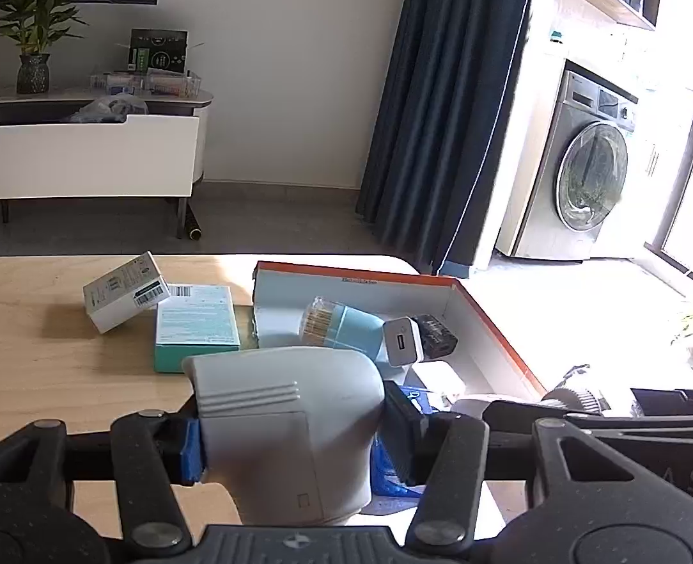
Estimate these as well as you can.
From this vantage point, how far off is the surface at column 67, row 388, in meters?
approx. 0.31 m
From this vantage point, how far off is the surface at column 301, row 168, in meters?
approx. 1.79 m
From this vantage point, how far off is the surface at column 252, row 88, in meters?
approx. 1.55 m
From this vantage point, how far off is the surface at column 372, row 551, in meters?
approx. 0.06 m
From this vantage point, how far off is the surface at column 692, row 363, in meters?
approx. 1.47 m
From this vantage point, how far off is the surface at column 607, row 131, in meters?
approx. 1.72 m
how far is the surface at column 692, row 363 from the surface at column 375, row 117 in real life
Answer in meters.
approx. 1.56 m
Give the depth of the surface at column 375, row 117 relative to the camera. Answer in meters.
approx. 1.77 m
